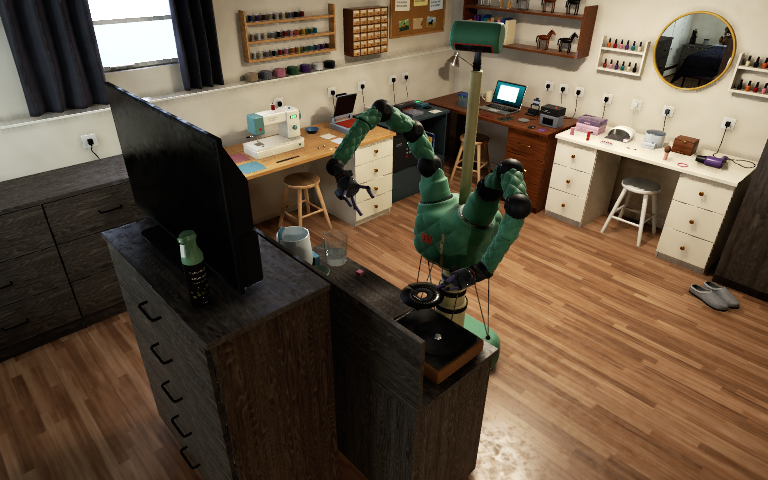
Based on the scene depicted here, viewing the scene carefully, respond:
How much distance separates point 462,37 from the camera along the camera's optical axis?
2.033m

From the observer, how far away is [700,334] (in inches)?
125.58

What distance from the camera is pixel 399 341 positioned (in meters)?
1.665

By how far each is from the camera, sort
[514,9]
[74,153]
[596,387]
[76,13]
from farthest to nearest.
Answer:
[514,9], [74,153], [76,13], [596,387]

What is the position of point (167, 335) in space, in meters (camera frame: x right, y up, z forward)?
(-0.753, -0.332, 1.779)

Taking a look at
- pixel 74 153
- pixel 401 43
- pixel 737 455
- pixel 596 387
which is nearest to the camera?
pixel 737 455

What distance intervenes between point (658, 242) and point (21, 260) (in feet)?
13.848

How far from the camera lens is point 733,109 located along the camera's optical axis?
3.719 m

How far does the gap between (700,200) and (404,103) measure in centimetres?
251.8

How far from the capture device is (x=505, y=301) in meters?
3.469

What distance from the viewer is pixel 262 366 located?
1.657 meters

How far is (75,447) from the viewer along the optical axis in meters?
2.437

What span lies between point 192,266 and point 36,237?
1.843 meters

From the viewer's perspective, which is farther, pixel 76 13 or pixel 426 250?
pixel 76 13

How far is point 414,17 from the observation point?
487.0 cm

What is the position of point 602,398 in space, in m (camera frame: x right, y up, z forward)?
(1.166, -0.846, 2.730)

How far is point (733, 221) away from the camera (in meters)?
3.825

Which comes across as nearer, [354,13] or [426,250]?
[426,250]

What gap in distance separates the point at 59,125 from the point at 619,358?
3632 millimetres

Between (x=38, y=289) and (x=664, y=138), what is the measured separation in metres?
4.354

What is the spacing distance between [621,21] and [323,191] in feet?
9.168

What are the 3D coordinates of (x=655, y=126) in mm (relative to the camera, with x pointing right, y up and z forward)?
(2202, 920, 4149)

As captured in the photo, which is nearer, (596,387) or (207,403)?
(207,403)
